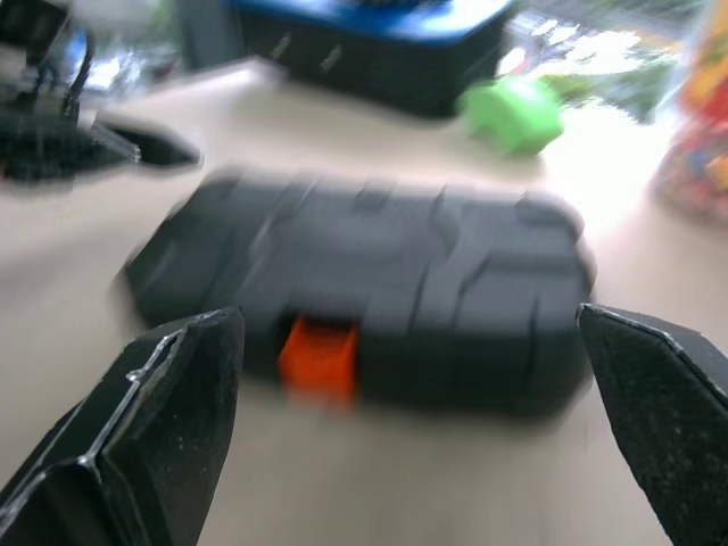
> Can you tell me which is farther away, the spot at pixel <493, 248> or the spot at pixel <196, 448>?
The spot at pixel <493, 248>.
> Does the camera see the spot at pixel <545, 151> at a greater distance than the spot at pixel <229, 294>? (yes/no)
Yes.
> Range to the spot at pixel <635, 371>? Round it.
Roughly 3 inches.
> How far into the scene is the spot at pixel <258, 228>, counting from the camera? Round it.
Roughly 9 inches.
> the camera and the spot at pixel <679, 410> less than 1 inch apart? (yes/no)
No.
